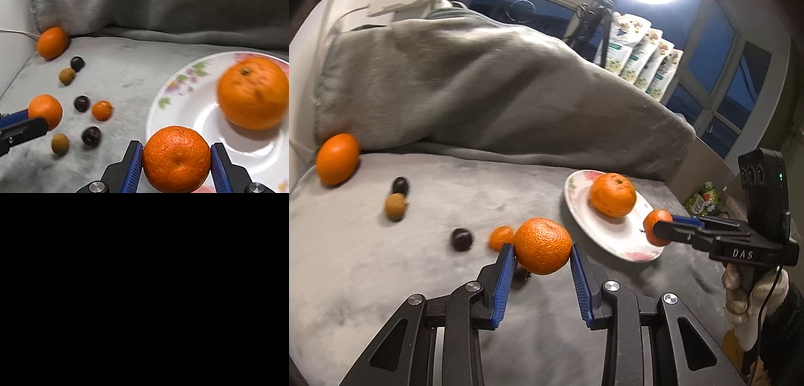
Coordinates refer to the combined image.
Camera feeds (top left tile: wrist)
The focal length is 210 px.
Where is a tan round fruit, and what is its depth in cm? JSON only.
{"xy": [59, 144], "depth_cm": 23.0}
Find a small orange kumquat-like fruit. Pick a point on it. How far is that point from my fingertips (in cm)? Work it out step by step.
Where the fingertips would meet: pixel (176, 151), depth ≈ 12.9 cm
Small orange kumquat-like fruit: pixel (102, 110), depth ≈ 25.1 cm
Forward = object depth - fingertip depth = 25.1 - 12.9 = 12.2 cm
Right of the fingertips ≈ -9.0 cm
Down from the fingertips ≈ -1.6 cm
Total distance = sqrt(forward^2 + right^2 + down^2) = sqrt(12.2^2 + (-9.0)^2 + (-1.6)^2) = 15.2 cm
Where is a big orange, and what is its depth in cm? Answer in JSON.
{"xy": [53, 42], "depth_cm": 37.7}
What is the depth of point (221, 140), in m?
0.203
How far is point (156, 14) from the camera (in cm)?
32.0
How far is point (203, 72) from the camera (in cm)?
23.9
